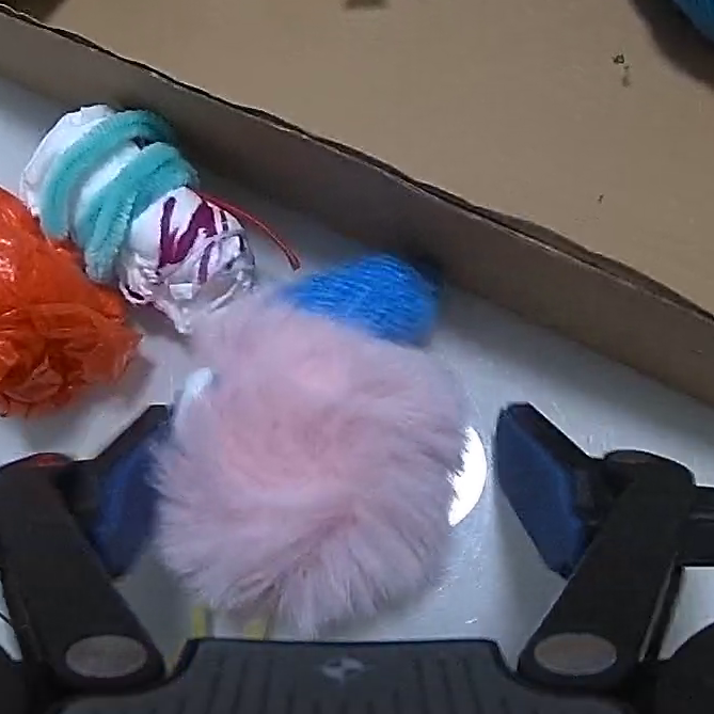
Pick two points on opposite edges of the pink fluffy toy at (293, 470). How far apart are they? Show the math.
True size ≈ 4.9 cm
Opposite edges: (171, 432), (451, 519)
Size in pixels = sqrt((451 - 171)^2 + (519 - 432)^2) = 293 px
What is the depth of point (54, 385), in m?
0.154
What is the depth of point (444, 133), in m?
0.192
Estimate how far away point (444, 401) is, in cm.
13.0
